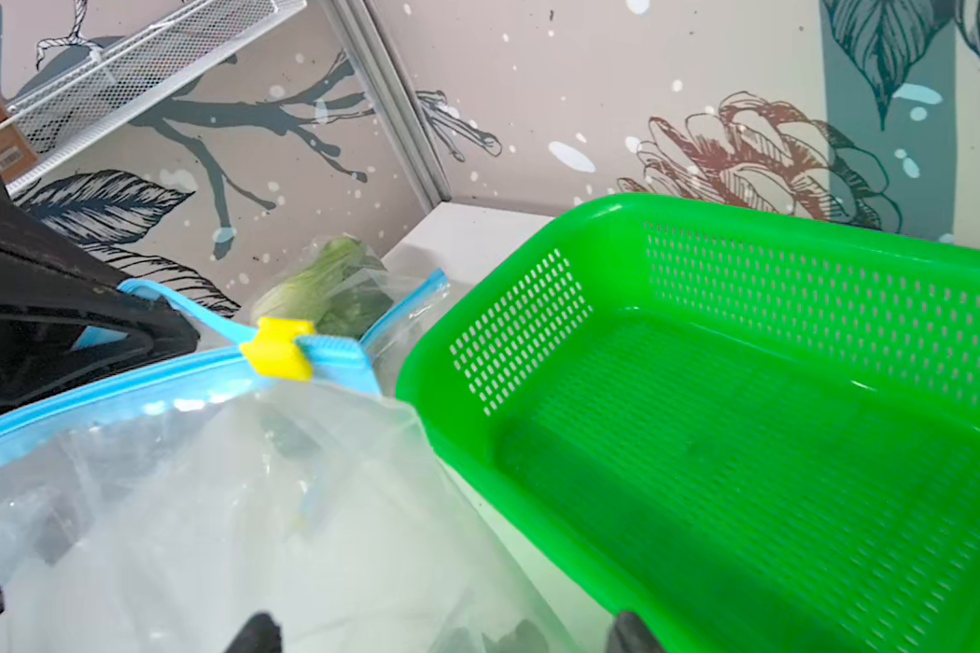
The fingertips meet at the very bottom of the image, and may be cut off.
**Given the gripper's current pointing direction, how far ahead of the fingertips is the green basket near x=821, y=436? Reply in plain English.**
The approach-axis offset between the TCP and the green basket near x=821, y=436 is 10.2 in.

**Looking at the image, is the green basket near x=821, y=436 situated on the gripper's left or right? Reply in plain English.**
The green basket near x=821, y=436 lies to the gripper's right.

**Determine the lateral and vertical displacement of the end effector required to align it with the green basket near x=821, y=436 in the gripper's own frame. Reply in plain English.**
The sideways and vertical offset from the gripper's axis to the green basket near x=821, y=436 is 9.6 in right and 6.8 in down.

